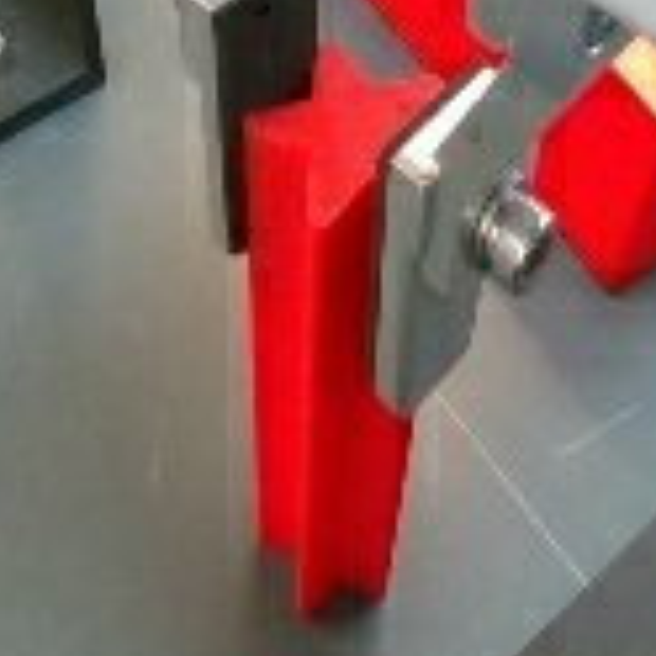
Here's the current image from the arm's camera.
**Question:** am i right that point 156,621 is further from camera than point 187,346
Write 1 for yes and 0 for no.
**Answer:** 0

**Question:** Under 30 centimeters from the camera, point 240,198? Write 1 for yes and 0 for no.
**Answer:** 1

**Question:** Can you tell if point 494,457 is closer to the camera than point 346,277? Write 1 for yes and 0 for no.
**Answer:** 0

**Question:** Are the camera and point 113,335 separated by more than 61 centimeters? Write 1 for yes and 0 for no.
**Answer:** 0

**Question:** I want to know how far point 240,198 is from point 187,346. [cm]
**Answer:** 9.5

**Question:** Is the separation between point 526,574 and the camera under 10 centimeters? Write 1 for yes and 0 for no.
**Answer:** 0

